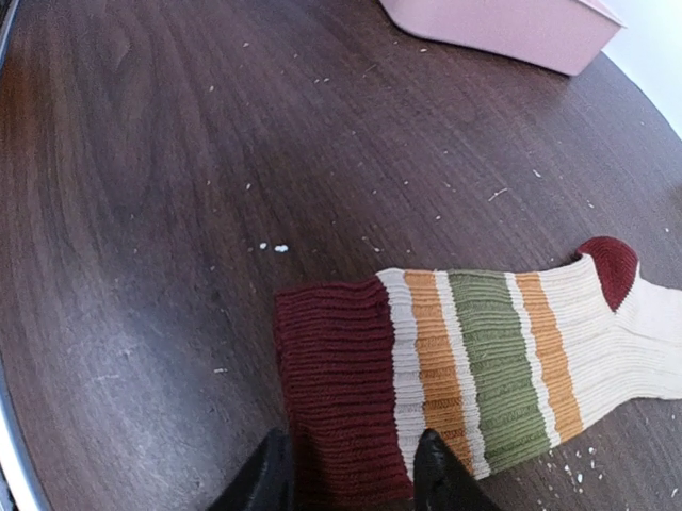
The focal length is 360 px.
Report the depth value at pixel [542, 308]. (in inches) about 5.9 in
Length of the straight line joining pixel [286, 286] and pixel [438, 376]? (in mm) about 65 mm
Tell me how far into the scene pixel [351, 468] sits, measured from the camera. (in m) about 0.101 m
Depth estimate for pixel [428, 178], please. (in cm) about 17.2 cm
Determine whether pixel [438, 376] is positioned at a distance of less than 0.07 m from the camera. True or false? false
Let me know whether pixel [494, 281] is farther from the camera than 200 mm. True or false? false
